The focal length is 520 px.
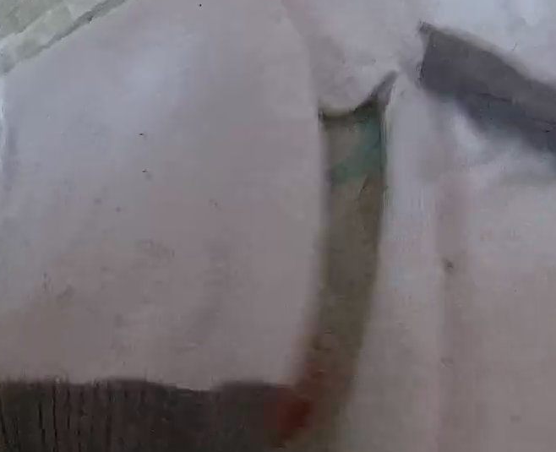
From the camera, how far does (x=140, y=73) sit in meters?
0.201

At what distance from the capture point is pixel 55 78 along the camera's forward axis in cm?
20.2

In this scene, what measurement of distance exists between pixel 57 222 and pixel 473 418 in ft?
0.426

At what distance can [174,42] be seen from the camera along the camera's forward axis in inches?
8.19

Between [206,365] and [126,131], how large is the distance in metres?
0.099

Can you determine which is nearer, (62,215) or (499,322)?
(499,322)

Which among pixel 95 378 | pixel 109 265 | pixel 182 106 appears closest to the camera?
pixel 95 378

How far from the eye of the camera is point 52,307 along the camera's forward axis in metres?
0.129

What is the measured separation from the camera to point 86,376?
0.374 ft

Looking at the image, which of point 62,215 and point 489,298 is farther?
point 62,215

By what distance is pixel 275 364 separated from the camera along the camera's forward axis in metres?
0.121

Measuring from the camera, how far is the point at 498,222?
0.502 feet

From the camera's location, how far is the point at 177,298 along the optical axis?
133 mm

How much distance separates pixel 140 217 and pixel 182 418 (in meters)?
0.067

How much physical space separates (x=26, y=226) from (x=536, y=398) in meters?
0.154

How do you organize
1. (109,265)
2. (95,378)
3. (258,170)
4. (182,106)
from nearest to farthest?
(95,378) → (109,265) → (258,170) → (182,106)

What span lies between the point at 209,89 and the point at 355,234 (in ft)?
0.266

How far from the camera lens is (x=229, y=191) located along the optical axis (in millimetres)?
160

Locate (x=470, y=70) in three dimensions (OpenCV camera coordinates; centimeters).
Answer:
(7.4, -5.9, 17.9)

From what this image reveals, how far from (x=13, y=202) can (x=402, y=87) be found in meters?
0.144

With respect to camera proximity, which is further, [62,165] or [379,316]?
[62,165]

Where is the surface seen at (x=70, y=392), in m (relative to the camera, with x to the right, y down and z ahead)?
(-0.048, 0.038, 0.109)

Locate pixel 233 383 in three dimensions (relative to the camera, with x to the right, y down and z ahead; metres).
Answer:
(-0.010, 0.036, 0.116)
